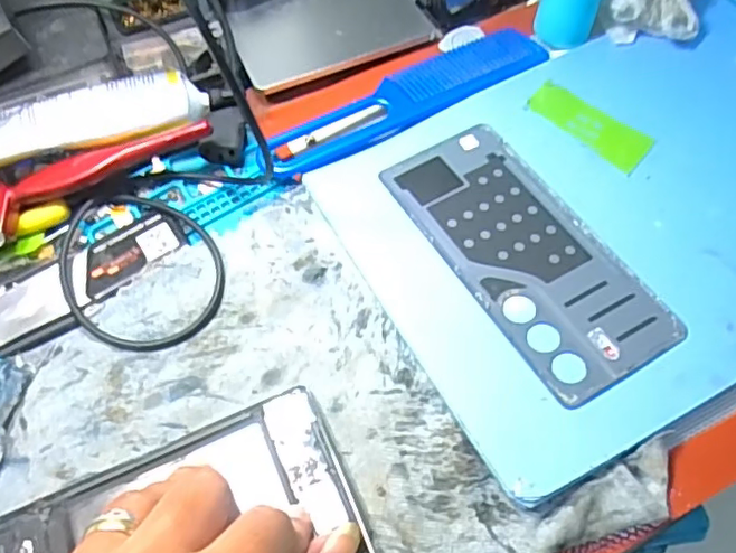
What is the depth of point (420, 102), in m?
0.390
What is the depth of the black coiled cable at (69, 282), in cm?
34.4
